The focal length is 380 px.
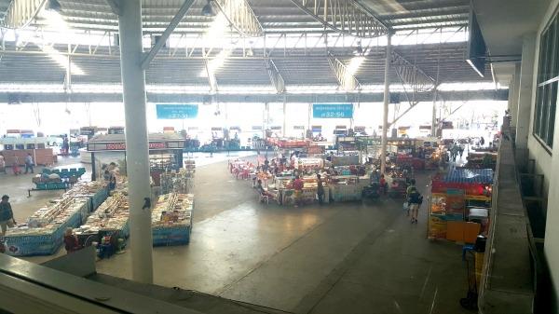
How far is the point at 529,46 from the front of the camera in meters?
10.1

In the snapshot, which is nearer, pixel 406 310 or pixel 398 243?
pixel 406 310

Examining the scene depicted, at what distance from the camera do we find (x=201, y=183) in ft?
72.5

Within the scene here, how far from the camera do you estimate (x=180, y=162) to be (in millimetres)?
22766

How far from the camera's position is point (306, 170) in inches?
875

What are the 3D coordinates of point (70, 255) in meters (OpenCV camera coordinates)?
(-1.98, 0.94, 3.57)

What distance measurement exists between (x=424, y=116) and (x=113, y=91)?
4817 cm

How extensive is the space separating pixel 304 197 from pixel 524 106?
9230mm

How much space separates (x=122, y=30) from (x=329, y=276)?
7123 mm

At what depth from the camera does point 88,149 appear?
19703 mm

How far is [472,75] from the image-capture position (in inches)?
1314

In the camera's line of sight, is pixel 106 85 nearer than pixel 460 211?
No

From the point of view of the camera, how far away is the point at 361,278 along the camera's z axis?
9047mm

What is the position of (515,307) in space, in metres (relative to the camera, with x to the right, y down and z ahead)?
(1.73, 1.11, 2.76)

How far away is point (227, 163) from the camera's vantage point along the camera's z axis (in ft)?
100

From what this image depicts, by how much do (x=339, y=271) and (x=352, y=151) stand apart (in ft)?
67.5

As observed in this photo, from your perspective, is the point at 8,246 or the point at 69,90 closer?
the point at 8,246

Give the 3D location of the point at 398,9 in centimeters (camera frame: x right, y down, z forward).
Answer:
(594, -736, 1883)

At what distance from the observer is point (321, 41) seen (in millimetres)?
29109

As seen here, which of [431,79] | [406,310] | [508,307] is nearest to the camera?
[508,307]

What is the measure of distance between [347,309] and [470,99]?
32.0m

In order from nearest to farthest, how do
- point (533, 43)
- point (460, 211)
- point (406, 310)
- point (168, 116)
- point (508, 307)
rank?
point (508, 307) < point (406, 310) < point (533, 43) < point (460, 211) < point (168, 116)

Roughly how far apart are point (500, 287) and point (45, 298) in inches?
124
